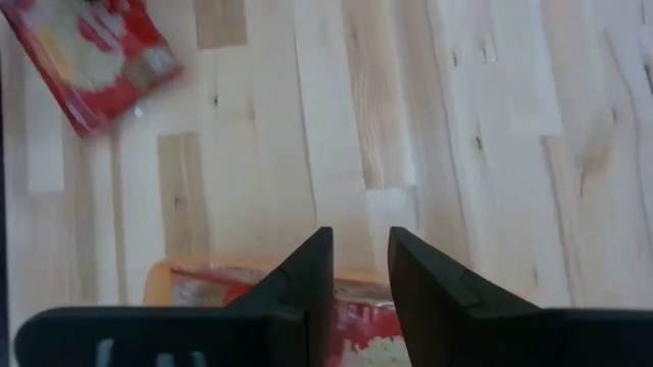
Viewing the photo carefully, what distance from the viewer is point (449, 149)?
0.282 metres

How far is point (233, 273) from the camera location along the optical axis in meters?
0.220

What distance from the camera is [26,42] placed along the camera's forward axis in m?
0.287

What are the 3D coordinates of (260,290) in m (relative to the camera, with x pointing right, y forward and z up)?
(-0.013, 0.064, -0.021)

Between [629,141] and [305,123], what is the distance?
277 mm

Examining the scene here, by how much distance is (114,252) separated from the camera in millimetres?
276

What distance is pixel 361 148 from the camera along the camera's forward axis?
284mm

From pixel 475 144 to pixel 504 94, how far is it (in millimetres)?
52

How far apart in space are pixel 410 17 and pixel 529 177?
0.573 feet

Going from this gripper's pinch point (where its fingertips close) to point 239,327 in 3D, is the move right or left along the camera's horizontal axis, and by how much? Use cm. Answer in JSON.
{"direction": "left", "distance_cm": 2.0}

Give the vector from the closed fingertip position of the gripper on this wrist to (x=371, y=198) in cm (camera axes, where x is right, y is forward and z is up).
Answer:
(2.6, 17.0, 0.7)

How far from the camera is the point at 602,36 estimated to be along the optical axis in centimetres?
28.6

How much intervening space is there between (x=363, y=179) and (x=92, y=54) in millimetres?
262

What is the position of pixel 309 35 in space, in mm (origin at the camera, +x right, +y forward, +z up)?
(-17, 293, 135)

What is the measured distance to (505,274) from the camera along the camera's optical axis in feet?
0.886

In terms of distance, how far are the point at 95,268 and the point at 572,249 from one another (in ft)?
1.317

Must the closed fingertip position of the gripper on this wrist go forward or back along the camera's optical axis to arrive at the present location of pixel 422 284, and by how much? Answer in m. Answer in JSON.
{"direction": "back", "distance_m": 0.035}

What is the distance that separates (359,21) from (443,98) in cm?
10.2

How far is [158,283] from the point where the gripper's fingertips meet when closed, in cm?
16.9

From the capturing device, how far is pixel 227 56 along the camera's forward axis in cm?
29.2

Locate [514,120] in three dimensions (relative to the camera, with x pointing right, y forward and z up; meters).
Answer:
(0.161, 0.282, 0.056)

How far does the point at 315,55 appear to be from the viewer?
0.956 ft
